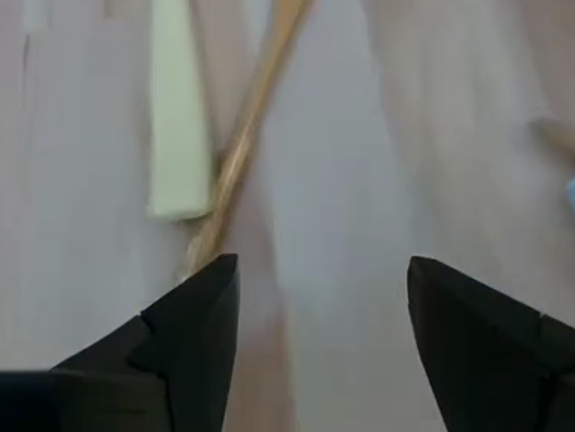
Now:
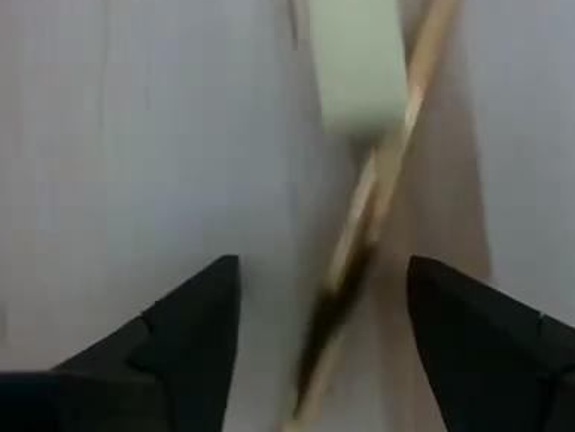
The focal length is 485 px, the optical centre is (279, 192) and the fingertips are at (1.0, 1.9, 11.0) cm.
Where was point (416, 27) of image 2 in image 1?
[225, 153]
